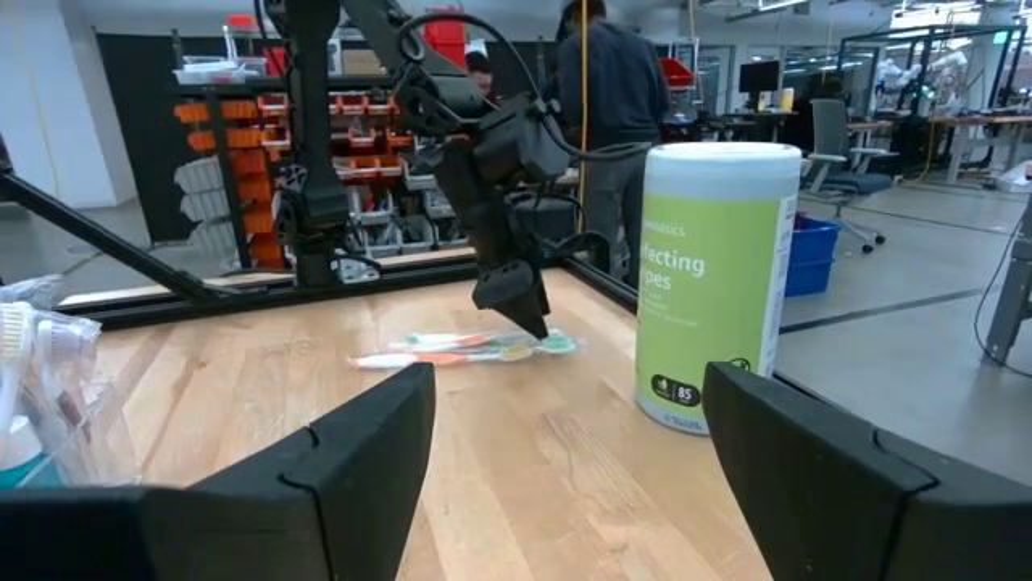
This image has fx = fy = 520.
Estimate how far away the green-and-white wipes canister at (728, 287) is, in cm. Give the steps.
Actual size ~ 10.1 cm
Endpoints: (640, 281), (783, 292)
Size in pixels = sqrt((783 - 640)**2 + (292 - 281)**2) = 143 px
Depth = focal length * actual size / size in pixels = 520 * 10.1 / 143 = 36.7 cm
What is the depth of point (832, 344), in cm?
235.6
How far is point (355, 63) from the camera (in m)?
2.096
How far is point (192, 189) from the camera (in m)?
2.472
